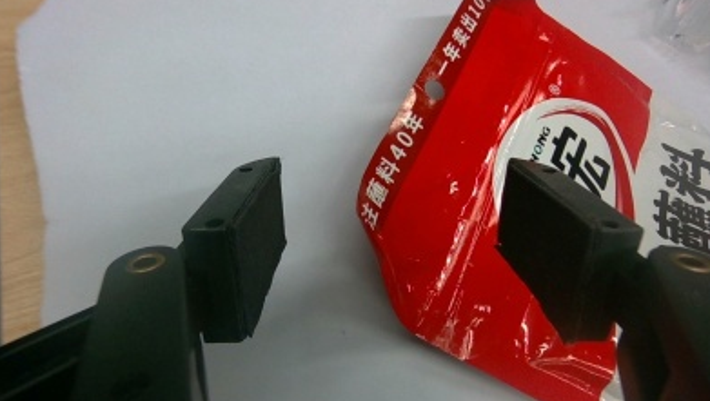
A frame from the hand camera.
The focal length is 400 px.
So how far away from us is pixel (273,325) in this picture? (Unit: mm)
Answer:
118 millimetres
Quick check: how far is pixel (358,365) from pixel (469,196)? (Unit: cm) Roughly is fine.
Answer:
7 centimetres
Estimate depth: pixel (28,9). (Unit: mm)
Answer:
154 millimetres
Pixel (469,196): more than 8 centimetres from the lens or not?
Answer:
Yes
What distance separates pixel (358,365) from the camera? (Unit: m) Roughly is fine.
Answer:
0.12 metres
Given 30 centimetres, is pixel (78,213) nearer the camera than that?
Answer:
Yes
